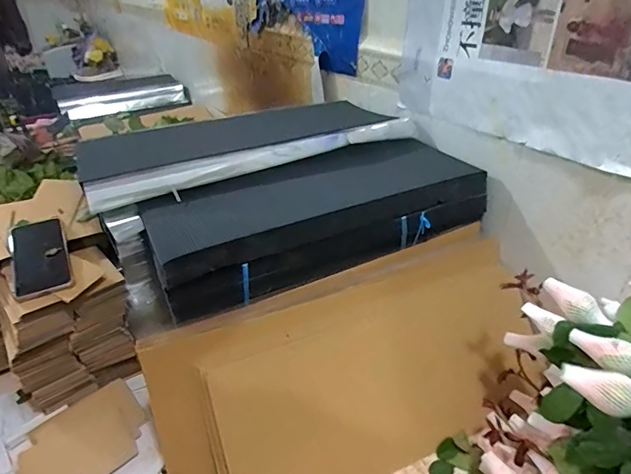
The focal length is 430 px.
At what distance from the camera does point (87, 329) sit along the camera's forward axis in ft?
2.216

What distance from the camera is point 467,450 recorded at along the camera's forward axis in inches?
25.22

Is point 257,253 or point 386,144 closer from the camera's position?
point 257,253

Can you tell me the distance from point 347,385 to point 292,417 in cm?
9.3

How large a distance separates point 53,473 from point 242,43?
1474 millimetres

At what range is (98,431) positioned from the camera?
25.90 inches

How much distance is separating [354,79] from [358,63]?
54mm

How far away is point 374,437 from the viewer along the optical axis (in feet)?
2.112

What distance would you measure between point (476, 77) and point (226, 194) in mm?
458

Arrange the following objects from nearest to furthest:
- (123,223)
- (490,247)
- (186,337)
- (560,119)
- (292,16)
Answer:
(186,337), (560,119), (123,223), (490,247), (292,16)

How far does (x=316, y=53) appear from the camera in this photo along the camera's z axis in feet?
3.804

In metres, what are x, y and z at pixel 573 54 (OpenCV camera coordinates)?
(0.340, -0.241, 0.580)

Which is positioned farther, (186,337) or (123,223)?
(123,223)

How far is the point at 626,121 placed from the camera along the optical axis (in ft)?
1.777

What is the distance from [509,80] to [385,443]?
0.585 m

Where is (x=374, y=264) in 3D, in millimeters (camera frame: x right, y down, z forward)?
(93, 44, 689)

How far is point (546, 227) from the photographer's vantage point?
683 millimetres

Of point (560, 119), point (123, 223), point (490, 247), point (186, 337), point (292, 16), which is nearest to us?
point (186, 337)

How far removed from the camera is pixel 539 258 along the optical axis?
77.1cm

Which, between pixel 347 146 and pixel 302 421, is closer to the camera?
pixel 302 421

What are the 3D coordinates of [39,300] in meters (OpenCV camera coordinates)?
(-0.397, 0.091, 0.612)

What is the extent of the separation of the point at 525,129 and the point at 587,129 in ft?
0.321

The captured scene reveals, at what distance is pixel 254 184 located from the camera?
701 millimetres
